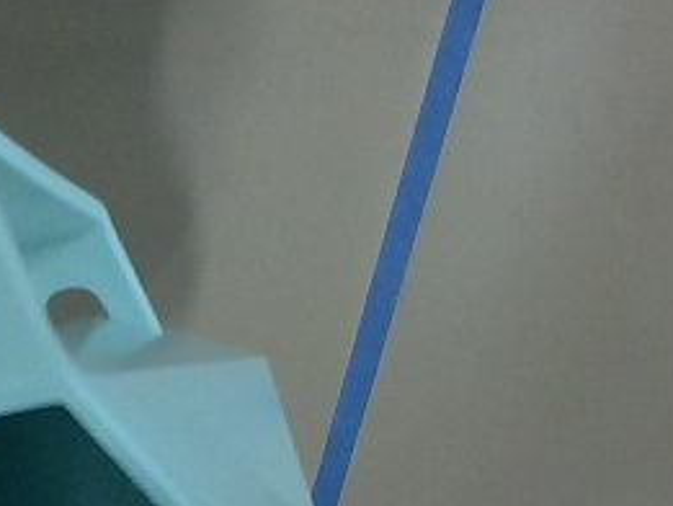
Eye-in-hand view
Q1. How far into the scene is the surface at (651, 60), counting from the camera? Roughly is fine. Tell me briefly.
A1. 33 cm from the camera.

Q2. At what distance from the camera does the surface at (27, 114) appear? Roughly is fine. Answer in a sentence.
A2. The surface at (27, 114) sits about 24 cm away.

Q3. For this image, determine the depth of the surface at (354, 494). Roughly is fine. Answer in a sentence.
A3. It's roughly 34 cm from the lens.

Q4. How far apart, point to point, are the surface at (591, 107) and the surface at (486, 383)? Roughly is fine. Tell me briefly.
A4. Roughly 8 cm in a straight line.

Q5. depth of the surface at (447, 414)
Roughly is fine. Answer in a sentence.
A5. The surface at (447, 414) sits about 35 cm away.

Q6. what is distance of the surface at (390, 331) to the camera
Roughly is fine. Tell me briefly.
A6. 32 cm, roughly.

Q7. If I'm looking through this camera, how far away is the surface at (591, 107)? Roughly is fine. Tell me briefly.
A7. 32 cm, roughly.

